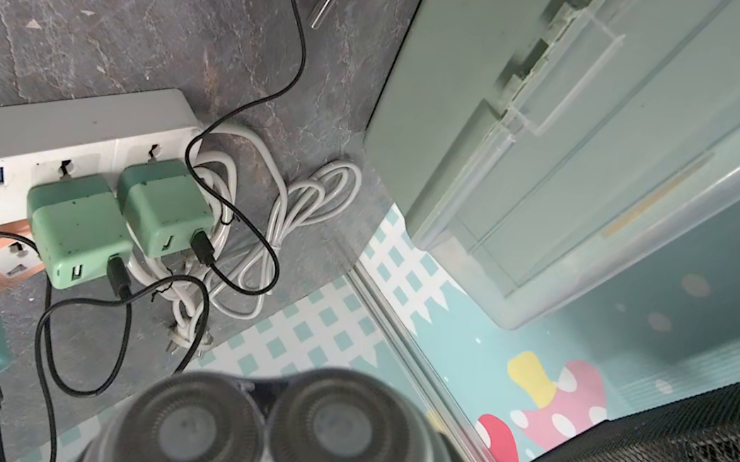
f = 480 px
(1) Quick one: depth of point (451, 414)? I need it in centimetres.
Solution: 91.1 cm
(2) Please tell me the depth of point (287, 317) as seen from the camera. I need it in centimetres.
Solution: 91.3 cm
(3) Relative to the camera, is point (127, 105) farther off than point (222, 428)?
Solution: yes
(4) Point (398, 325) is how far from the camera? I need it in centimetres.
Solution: 95.5 cm
